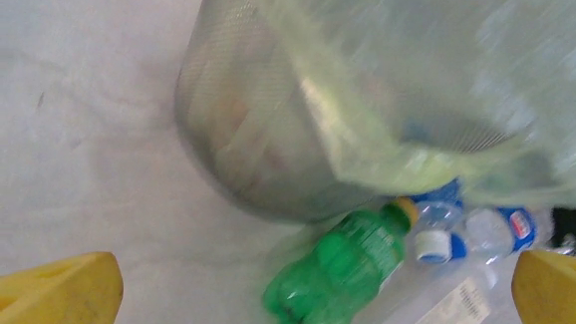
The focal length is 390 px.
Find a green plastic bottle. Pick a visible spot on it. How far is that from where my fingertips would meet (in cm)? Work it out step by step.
Where the fingertips would meet: at (316, 274), depth ≈ 9.3 cm
Green plastic bottle: at (334, 289), depth ≈ 26.9 cm
Forward = object depth − fingertip depth = 26.9 − 9.3 = 17.6 cm
Right of the fingertips ≈ 1.4 cm
Down from the fingertips ≈ 7.8 cm
Straight-line distance = √(forward² + right² + down²) = √(17.6² + 1.4² + 7.8²) = 19.3 cm
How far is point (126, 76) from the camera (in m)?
0.33
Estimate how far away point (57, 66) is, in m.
0.30
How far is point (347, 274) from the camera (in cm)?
27.8
